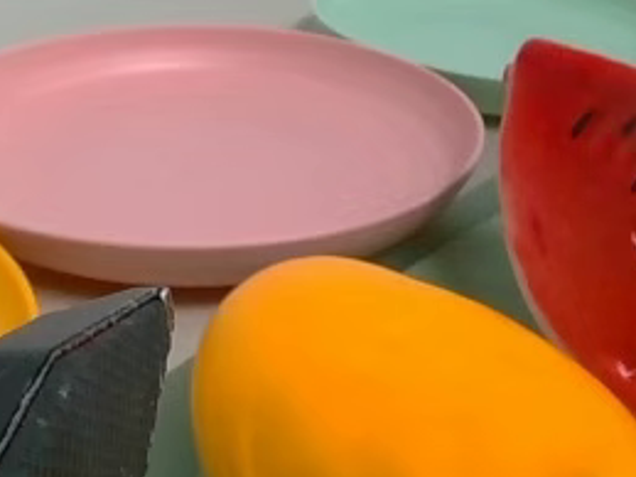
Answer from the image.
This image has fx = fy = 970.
Prompt: Does the gap between the lens and the point at (575, 146) exceed 5 inches? (Y/N)
Response: Y.

Prompt: Say the depth of the point at (426, 308). [inches]
Response: 6.6 inches.

Prompt: Depth of the point at (62, 242) from the viewer (inches)?
Response: 10.2 inches.

